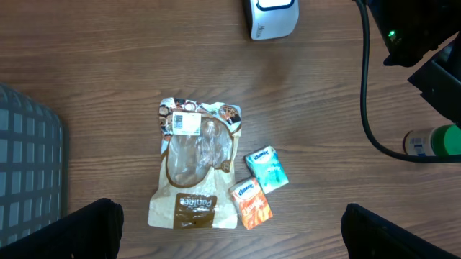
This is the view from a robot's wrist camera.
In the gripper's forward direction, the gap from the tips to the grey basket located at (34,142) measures 7.9 inches.
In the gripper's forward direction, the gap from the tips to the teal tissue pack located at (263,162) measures 10.8 inches.
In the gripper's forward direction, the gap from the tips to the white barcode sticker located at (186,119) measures 12.0 inches.
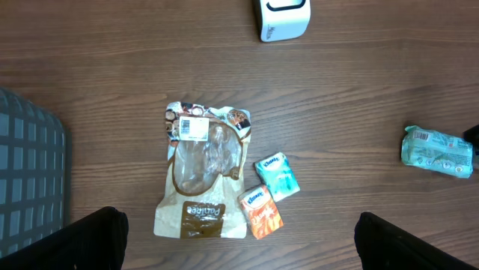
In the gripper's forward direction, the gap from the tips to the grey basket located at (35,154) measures 7.8 inches.
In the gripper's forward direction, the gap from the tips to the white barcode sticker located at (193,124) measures 12.0 inches.
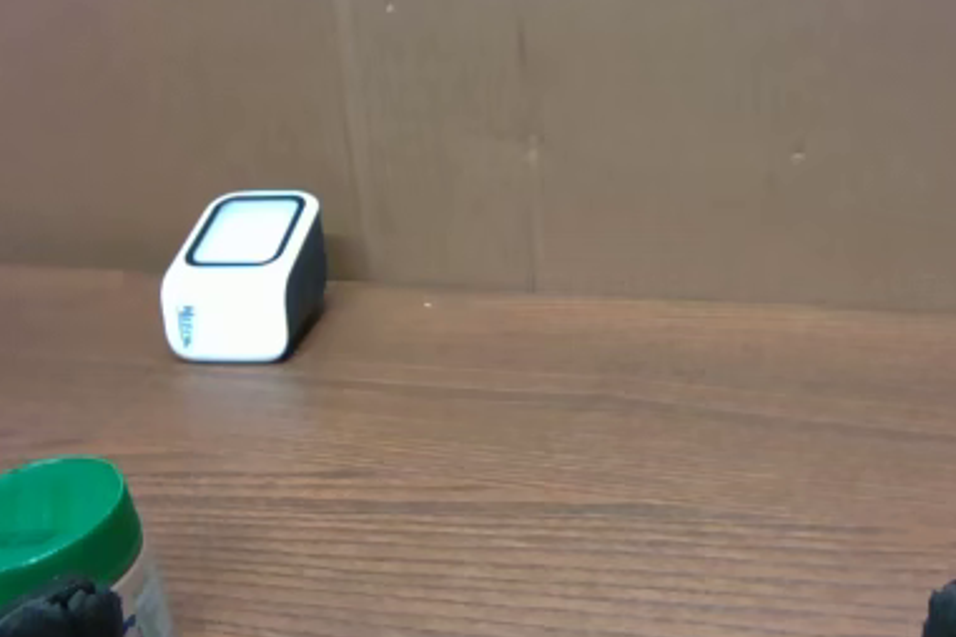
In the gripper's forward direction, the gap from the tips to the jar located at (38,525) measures 5.9 inches.
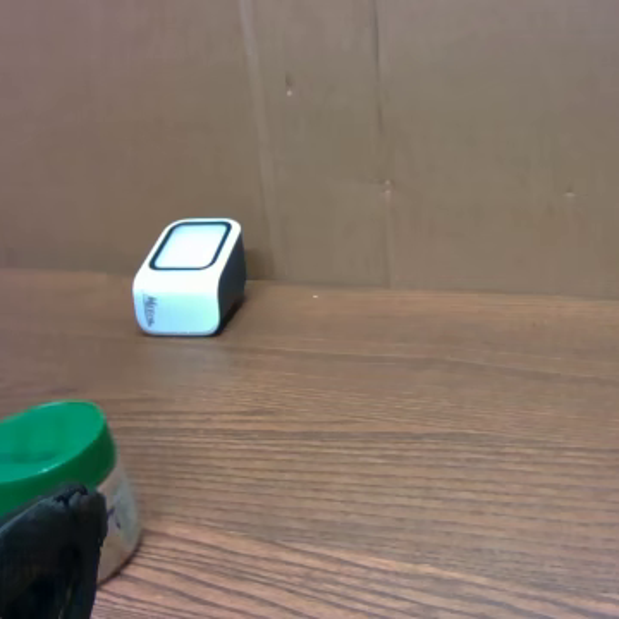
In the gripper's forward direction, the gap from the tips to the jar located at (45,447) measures 5.9 inches.
